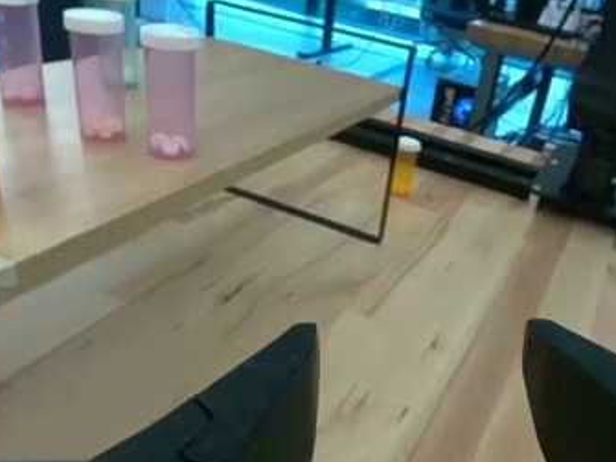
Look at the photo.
The camera is separated from the surface at (x=136, y=140) by 33 cm.
The camera is separated from the surface at (x=68, y=387) by 37 cm.
The camera is separated from the surface at (x=475, y=306) by 48 cm.
